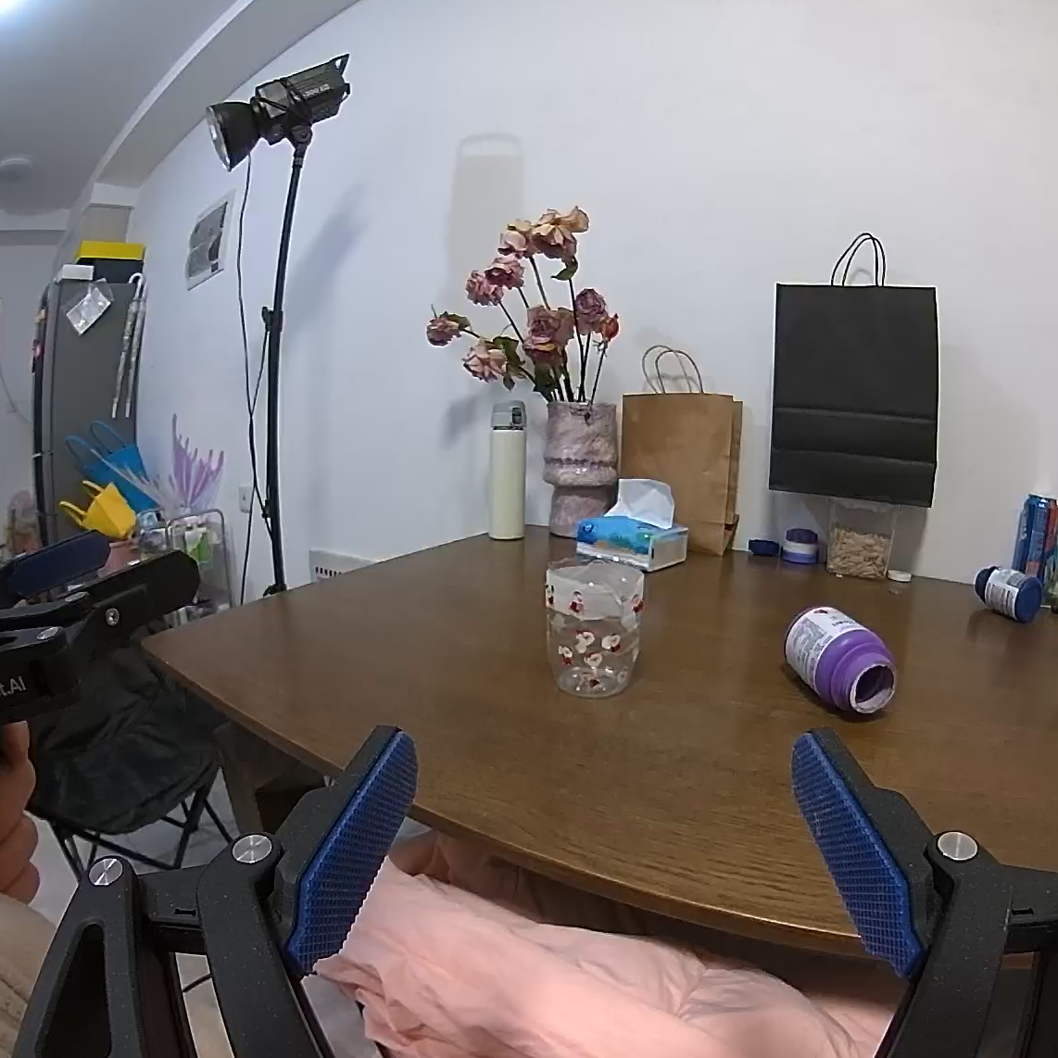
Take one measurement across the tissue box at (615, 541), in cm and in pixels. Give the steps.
Real size: about 16.1 cm
Edge pixels: (577, 535), (686, 552)
Apparent size = sqrt((686 - 577)^2 + (552 - 535)^2) = 110 px
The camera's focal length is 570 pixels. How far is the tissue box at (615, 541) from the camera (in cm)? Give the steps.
Depth = focal length * real size / apparent size = 570 * 16.1 / 110 = 83.4 cm
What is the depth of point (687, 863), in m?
0.244
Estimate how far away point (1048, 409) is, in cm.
69.2
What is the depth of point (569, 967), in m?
0.221
